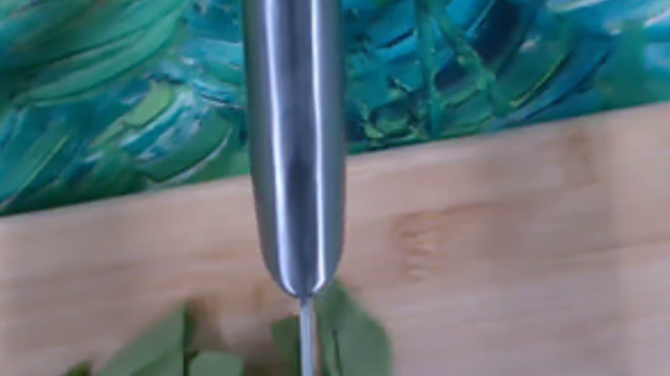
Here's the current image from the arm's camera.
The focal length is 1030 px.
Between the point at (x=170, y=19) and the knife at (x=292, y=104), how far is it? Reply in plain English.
Roughly 0.150 m.
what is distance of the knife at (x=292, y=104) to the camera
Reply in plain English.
Estimated at 0.169 m.
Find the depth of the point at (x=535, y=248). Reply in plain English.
I'd say 0.304 m.
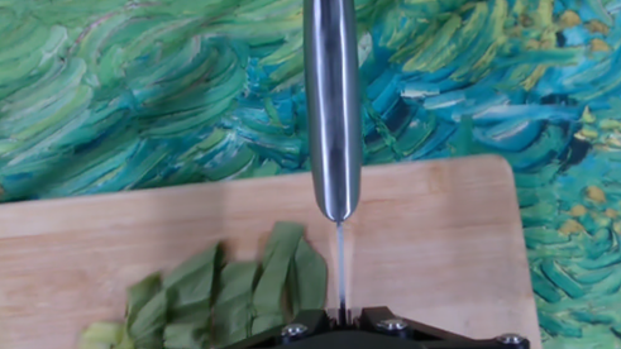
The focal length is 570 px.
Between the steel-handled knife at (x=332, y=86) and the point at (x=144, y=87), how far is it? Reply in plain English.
Roughly 0.196 m.
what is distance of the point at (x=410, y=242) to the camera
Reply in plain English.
Estimated at 0.306 m.
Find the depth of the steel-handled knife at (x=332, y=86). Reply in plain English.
I'd say 0.165 m.
